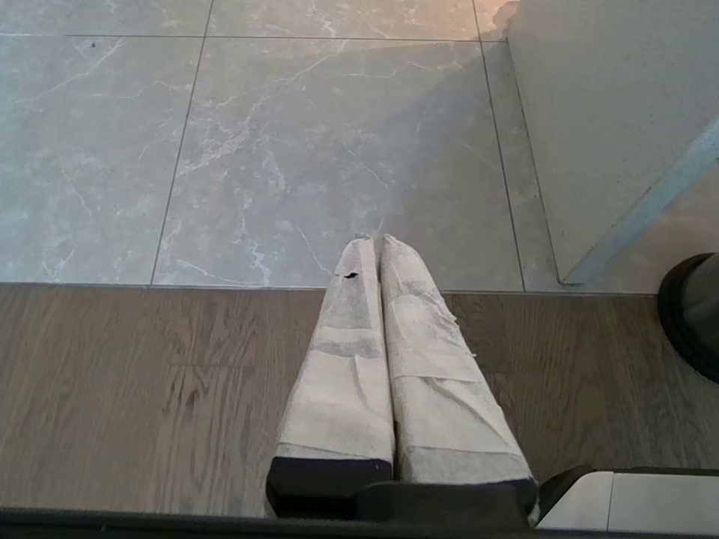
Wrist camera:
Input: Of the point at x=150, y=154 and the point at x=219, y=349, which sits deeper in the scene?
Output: Between the point at x=150, y=154 and the point at x=219, y=349, the greater distance from the camera belongs to the point at x=150, y=154.
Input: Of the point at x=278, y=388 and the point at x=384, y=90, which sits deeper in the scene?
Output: Between the point at x=278, y=388 and the point at x=384, y=90, the greater distance from the camera belongs to the point at x=384, y=90.
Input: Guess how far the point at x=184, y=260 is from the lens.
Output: The range from the camera to the point at x=184, y=260 is 0.801m.
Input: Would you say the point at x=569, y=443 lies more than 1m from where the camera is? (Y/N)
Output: N
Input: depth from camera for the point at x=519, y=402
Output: The point at x=519, y=402 sits 0.730m from the camera.
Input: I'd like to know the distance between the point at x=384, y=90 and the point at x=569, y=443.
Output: The point at x=384, y=90 and the point at x=569, y=443 sit about 0.734m from each other.
